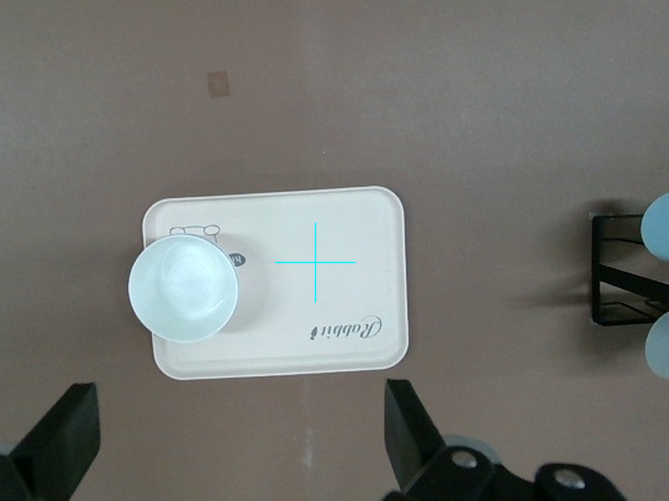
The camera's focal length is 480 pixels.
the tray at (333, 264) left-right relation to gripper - Right
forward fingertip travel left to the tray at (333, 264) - 40.9 cm
